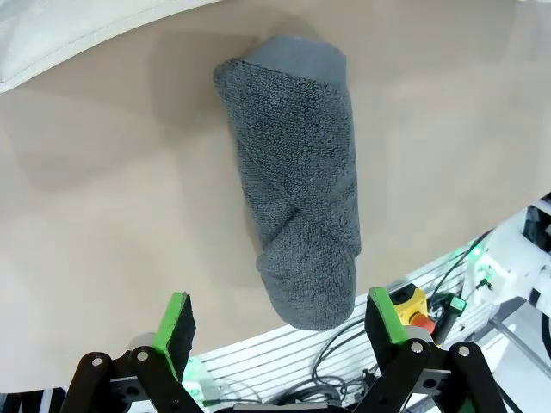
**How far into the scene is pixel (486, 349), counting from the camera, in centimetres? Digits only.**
75.8

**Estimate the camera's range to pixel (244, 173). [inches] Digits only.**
7.6

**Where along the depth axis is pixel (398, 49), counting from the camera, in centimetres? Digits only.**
23.3

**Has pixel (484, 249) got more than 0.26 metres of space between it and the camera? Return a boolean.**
True

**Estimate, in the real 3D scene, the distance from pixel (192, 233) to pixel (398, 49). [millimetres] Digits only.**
237

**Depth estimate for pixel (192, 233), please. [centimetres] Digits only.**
25.1

